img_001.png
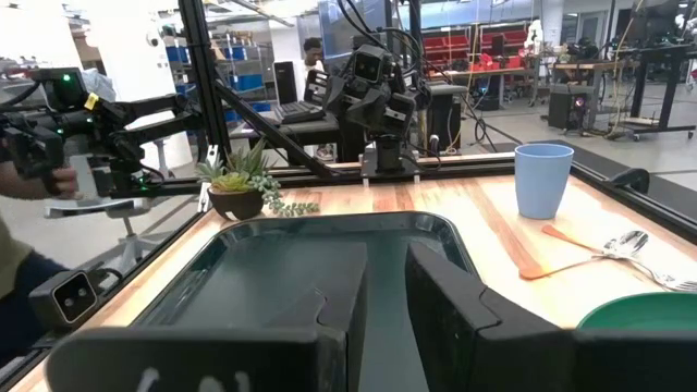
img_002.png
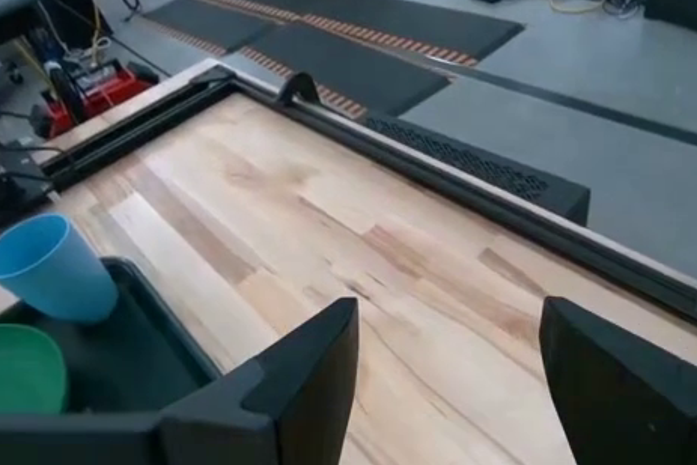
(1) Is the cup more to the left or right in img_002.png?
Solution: left
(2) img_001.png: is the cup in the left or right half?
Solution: right
